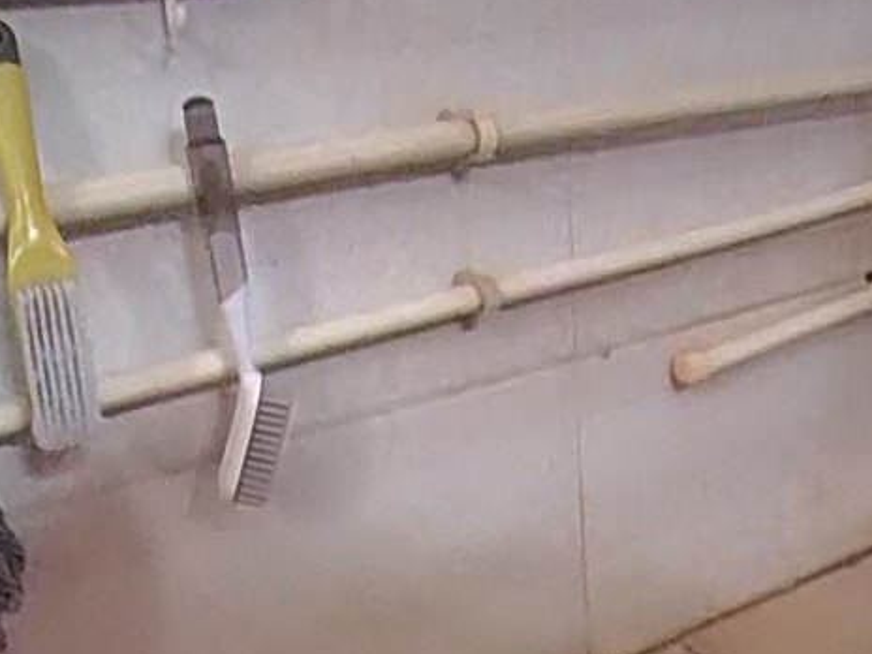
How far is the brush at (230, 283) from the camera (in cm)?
62.1
